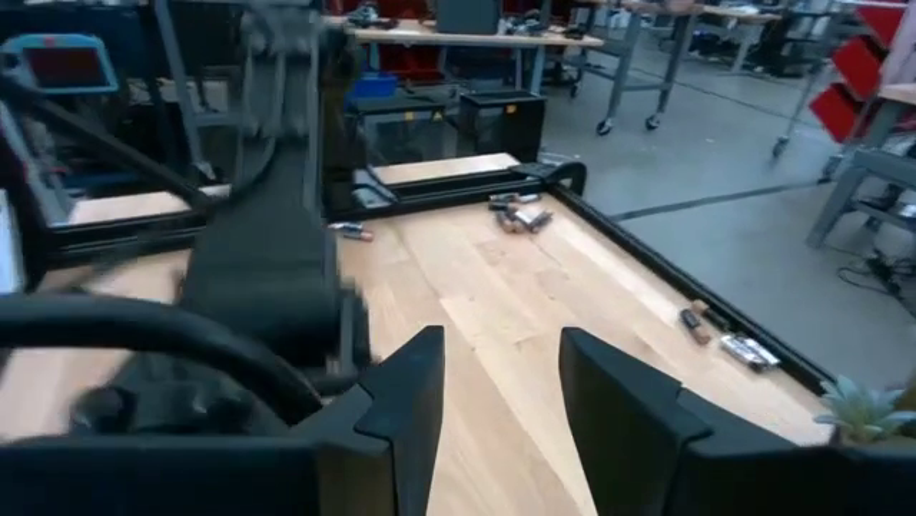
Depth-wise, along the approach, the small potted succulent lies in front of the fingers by 18 cm.
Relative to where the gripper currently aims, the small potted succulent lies 30 cm to the right and 17 cm down.
